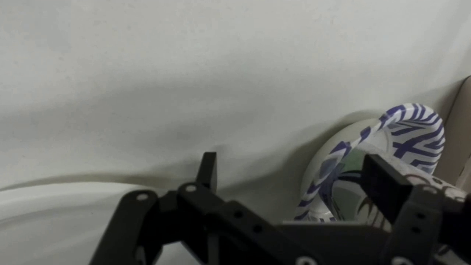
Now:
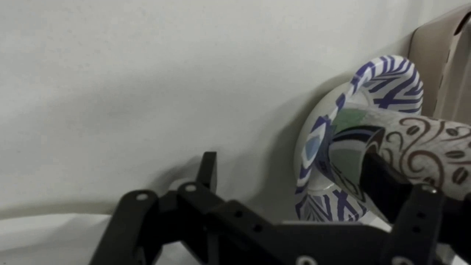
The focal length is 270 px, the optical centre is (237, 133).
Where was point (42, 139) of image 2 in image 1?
[140, 125]
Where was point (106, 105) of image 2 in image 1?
[191, 107]
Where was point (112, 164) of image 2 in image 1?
[182, 153]
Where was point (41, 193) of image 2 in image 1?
[127, 166]
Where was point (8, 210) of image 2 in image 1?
[102, 174]
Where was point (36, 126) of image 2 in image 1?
[139, 114]
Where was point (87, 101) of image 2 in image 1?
[178, 102]
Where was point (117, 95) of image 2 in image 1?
[200, 100]
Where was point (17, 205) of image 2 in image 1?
[109, 171]
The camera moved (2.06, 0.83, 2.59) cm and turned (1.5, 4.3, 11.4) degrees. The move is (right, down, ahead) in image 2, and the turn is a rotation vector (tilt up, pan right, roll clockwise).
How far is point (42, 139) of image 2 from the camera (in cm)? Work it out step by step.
Match in image 1: (140, 125)
Lens distortion: small
Without the rotation = (140, 125) rotated by (-1.5, -4.3, -11.4) degrees = (118, 154)
Shift in x = 118 - 42 = 76 px
Pixels from centre = 118 - 237 = -119 px
Depth = (focal length * move right - pixels from centre * move ahead) / shift = (270 * 2.06 - (-119) * 2.59) / 76 = (556.2 - (-308.21)) / 76 = 864.41 / 76 = 11.4 cm
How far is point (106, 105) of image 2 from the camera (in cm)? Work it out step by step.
Match in image 1: (191, 107)
Lens distortion: small
Without the rotation = (191, 107) rotated by (-1.5, -4.3, -11.4) degrees = (166, 125)
Shift in x = 166 - 106 = 60 px
Pixels from centre = 166 - 237 = -71 px
Depth = (focal length * move right - pixels from centre * move ahead) / shift = (270 * 2.06 - (-71) * 2.59) / 60 = (556.2 - (-183.89)) / 60 = 740.09 / 60 = 12.3 cm
